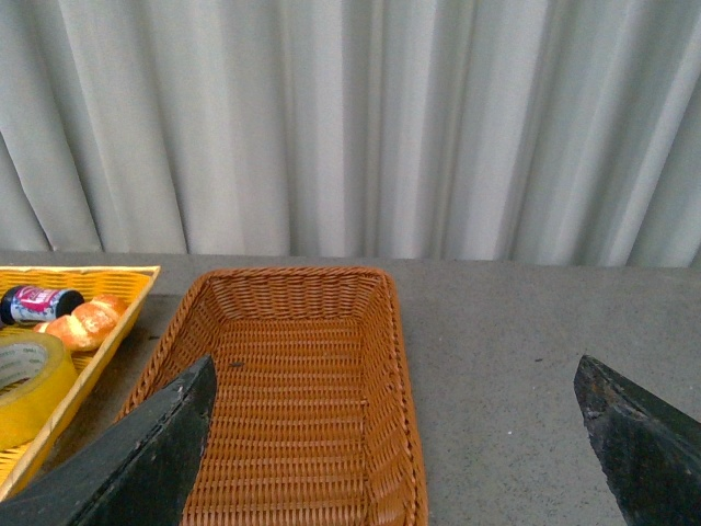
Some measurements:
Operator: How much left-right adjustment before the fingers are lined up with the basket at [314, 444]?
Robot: Left: 4 cm.
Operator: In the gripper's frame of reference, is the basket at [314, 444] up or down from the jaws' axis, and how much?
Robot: Down: 27 cm.
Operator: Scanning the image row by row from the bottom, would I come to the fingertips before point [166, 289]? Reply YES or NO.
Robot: YES.
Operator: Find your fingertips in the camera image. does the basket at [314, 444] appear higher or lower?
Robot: Lower.
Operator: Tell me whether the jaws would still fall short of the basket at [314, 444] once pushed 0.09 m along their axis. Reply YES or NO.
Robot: YES.
